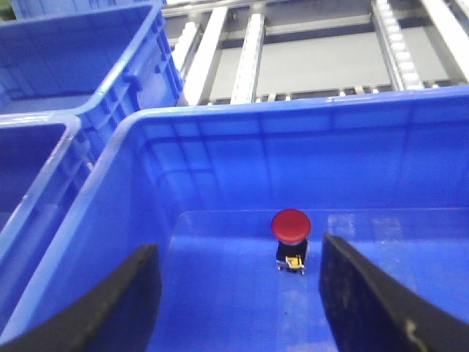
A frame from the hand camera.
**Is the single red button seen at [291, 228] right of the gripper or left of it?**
right

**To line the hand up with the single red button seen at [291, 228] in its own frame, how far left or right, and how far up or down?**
right 5.3cm / down 10.8cm

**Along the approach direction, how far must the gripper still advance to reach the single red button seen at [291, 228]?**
21.1cm

